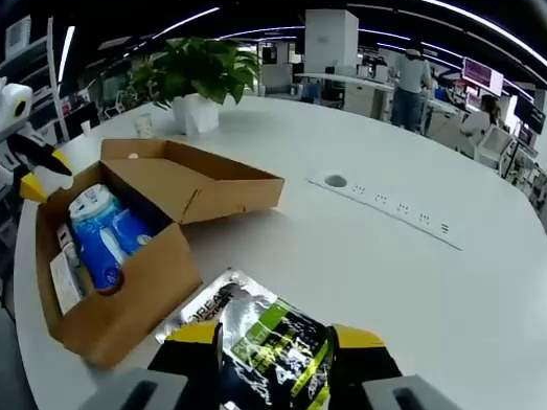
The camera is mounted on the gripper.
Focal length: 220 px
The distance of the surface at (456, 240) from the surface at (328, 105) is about 4038 millimeters.
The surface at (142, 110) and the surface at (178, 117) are 886 millimeters apart.
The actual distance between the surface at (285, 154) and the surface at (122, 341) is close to 445 millimeters.
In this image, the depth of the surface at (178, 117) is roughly 588 millimeters.
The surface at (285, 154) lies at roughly 479 millimeters from the camera.
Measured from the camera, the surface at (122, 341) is 140 millimeters away.
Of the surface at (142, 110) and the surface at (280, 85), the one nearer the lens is the surface at (142, 110).
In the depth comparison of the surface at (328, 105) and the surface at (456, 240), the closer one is the surface at (456, 240).
